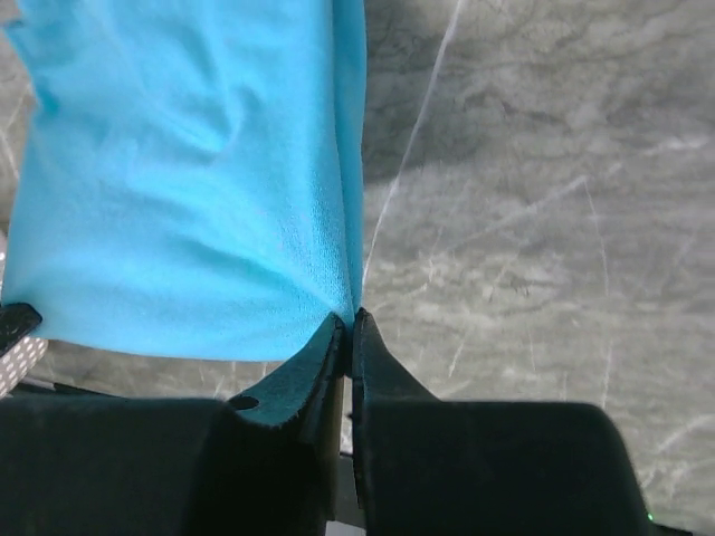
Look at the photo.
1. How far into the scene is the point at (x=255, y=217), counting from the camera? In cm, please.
18.7 centimetres
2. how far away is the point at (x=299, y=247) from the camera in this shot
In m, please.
0.168 metres
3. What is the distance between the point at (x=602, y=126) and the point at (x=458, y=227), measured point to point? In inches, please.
3.3 inches
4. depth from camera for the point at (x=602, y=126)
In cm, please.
19.3 centimetres
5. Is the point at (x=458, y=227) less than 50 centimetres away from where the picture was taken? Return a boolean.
true
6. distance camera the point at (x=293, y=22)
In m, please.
0.180 metres
